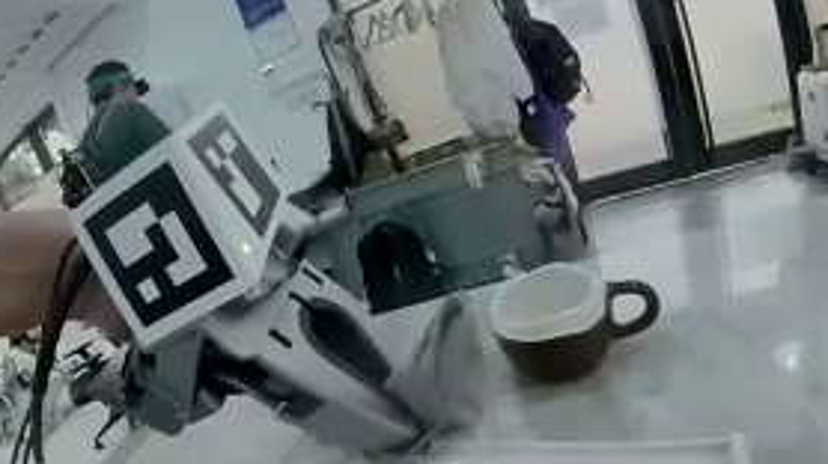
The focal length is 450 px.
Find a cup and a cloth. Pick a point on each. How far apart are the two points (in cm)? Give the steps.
Cup: pixel (552, 322), depth ≈ 32.4 cm
Cloth: pixel (486, 78), depth ≈ 215.7 cm
Offset in the image plane ≈ 91.6 cm
Depth offset = 215.7 - 32.4 = 183.3 cm
Straight-line distance = √(offset in the image plane² + depth offset²) = √(91.6² + 183.3²) = 204.9 cm
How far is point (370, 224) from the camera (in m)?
2.253
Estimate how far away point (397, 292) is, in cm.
208.4
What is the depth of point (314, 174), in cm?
261.8
